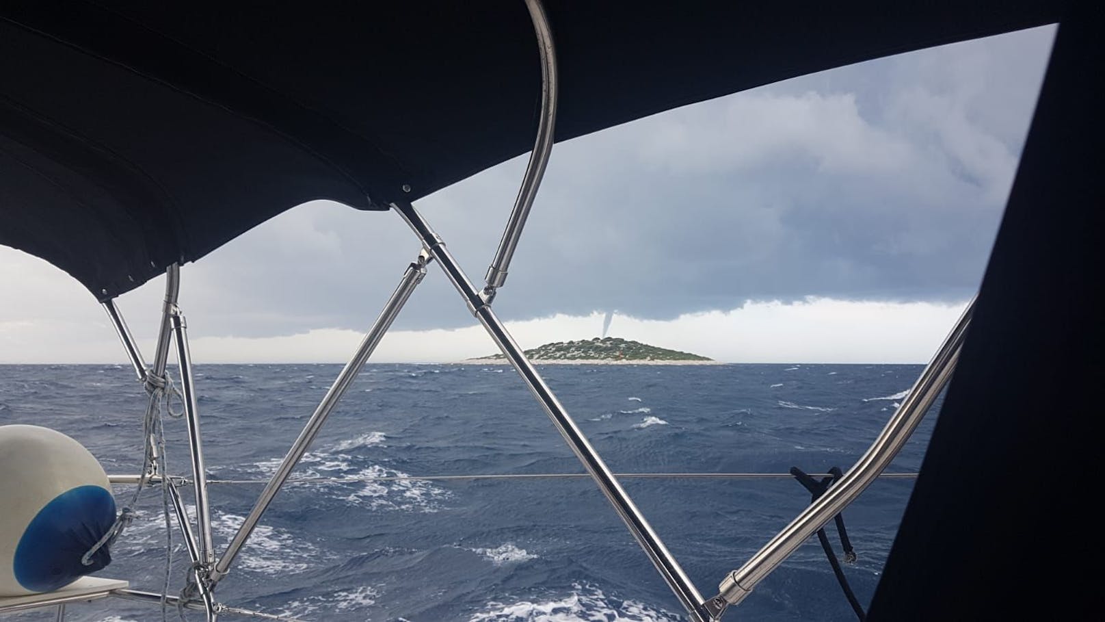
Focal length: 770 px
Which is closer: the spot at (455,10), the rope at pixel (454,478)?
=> the spot at (455,10)
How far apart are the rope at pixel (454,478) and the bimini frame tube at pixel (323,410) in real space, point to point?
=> 0.65 m
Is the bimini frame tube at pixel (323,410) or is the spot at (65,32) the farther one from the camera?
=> the bimini frame tube at pixel (323,410)
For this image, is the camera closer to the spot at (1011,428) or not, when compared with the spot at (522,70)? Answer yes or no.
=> yes
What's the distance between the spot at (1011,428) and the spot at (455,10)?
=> 0.91 m
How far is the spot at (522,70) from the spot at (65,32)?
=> 0.74 m
